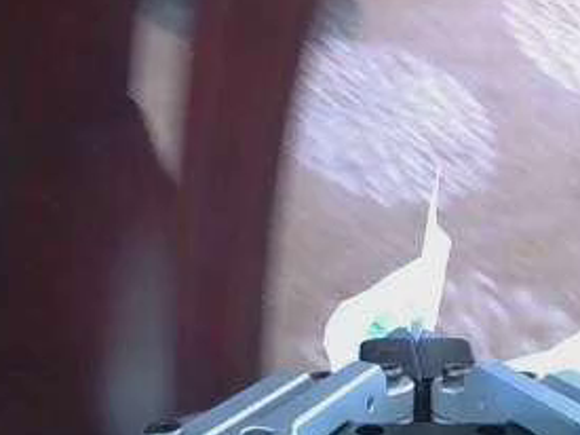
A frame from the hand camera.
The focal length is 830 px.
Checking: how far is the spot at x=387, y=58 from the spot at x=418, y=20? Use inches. About 5.4 in.
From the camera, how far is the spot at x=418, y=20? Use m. Close to 1.302 m.
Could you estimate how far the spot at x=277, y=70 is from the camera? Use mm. Looks like 449 mm.
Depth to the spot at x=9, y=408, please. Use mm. The camera is 695 mm from the spot at x=9, y=408.
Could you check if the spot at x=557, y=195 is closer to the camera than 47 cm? no
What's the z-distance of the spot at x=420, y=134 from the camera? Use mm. 1107 mm.
